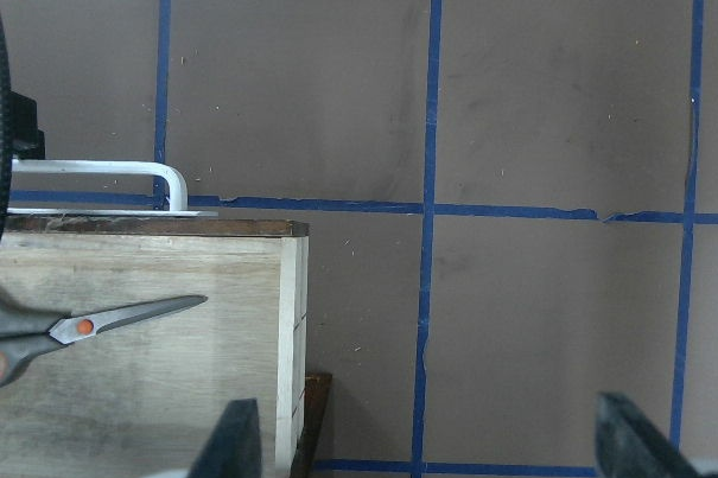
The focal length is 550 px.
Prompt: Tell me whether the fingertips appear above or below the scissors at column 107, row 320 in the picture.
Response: below

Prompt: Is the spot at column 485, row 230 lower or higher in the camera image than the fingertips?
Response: higher

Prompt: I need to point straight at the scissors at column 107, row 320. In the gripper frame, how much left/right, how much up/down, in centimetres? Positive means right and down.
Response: [-19.8, 3.8]

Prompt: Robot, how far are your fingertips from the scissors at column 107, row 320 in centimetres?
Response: 28.7

